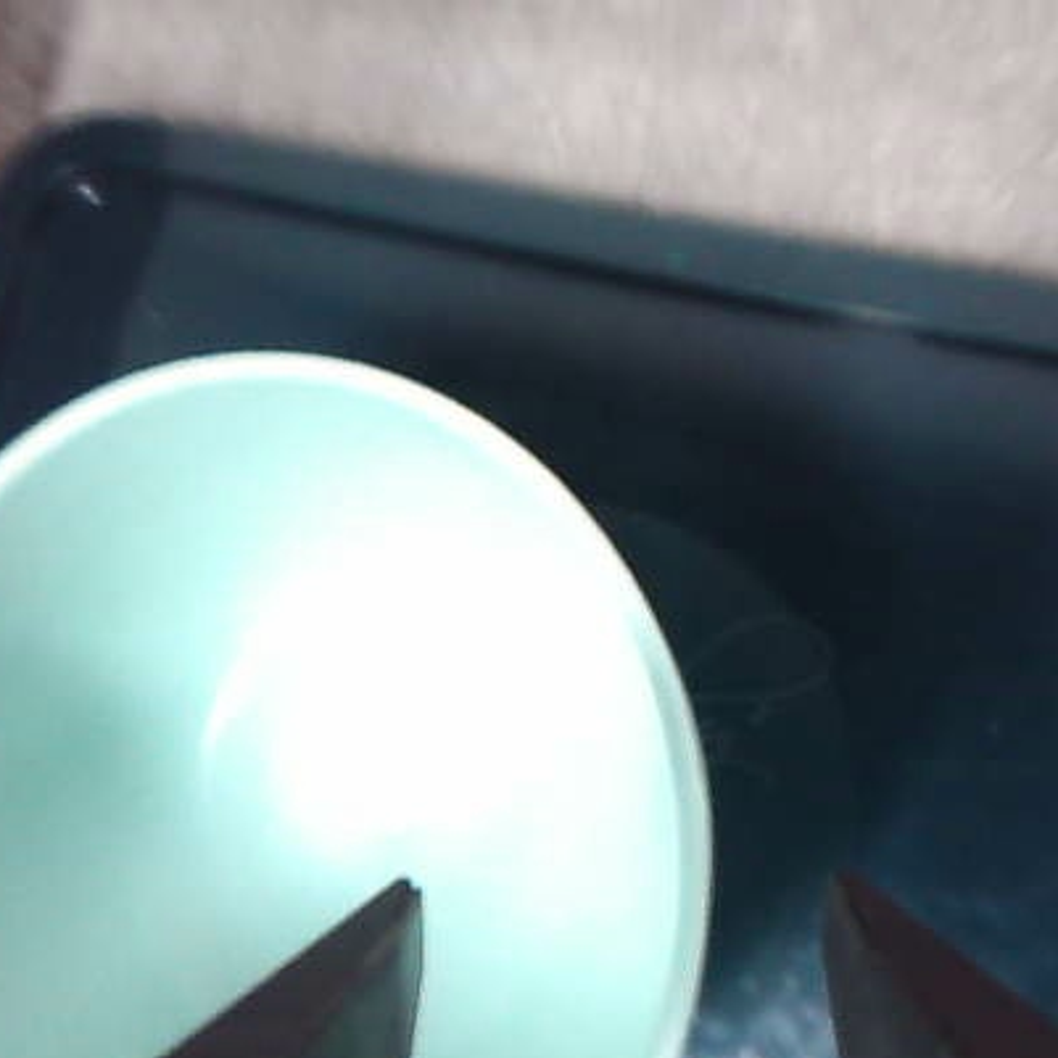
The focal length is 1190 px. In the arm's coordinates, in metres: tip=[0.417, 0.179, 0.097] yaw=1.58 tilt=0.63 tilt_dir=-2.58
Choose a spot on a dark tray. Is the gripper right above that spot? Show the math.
Dark tray: pixel (1046, 581)
Going straight down, the gripper lands at: (664, 907)
Offset right in the picture: about 0.041 m
Offset up in the picture: about 0.044 m
Picture right, in the arm's axes = (cos(yaw), sin(yaw)) = (cos(1.58), sin(1.58)) = (-0.009, 1.000)
Picture up, in the arm's axes = (-sin(yaw), cos(yaw)) = (-1.000, -0.009)
Move = offset right * picture right + offset up * picture up = 0.041 * (-0.009, 1.000) + 0.044 * (-1.000, -0.009) = (-0.044, 0.041) m
New position = tip + move = (0.417, 0.179) + (-0.044, 0.041) = (0.373, 0.220) m
Length of the move = sqrt((-0.044)^2 + 0.041^2) = 0.060 m
Lined up (within 0.02 m)? 0.060 >= 0.02, so no
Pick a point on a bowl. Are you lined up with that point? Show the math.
Bowl: pixel (265, 639)
Going straight down, the gripper lands at: (664, 907)
Offset right in the picture: about -0.079 m
Offset up in the picture: about 0.038 m
Picture right, in the arm's axes = (cos(yaw), sin(yaw)) = (cos(1.58), sin(1.58)) = (-0.009, 1.000)
Picture up, in the arm's axes = (-sin(yaw), cos(yaw)) = (-1.000, -0.009)
Move = offset right * picture right + offset up * picture up = -0.079 * (-0.009, 1.000) + 0.038 * (-1.000, -0.009) = (-0.037, -0.079) m
New position = tip + move = (0.417, 0.179) + (-0.037, -0.079) = (0.380, 0.100) m
Length of the move = sqrt((-0.037)^2 + (-0.079)^2) = 0.087 m
Lined up (within 0.02 m)? 0.087 >= 0.02, so no
